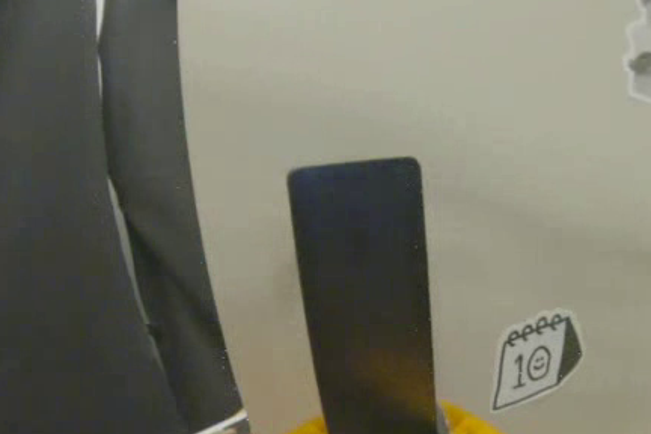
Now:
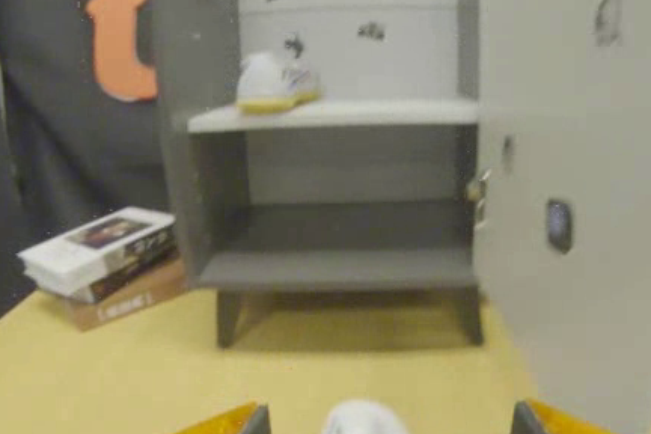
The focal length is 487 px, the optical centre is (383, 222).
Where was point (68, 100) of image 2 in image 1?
[185, 250]
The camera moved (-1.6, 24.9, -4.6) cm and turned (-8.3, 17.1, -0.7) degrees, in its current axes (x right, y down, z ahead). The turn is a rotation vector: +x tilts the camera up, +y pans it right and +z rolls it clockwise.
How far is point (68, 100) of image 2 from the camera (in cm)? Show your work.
Same point in image 1: (185, 250)
Lens distortion: too large to triangulate
Estimated depth ≈ 90.7 cm
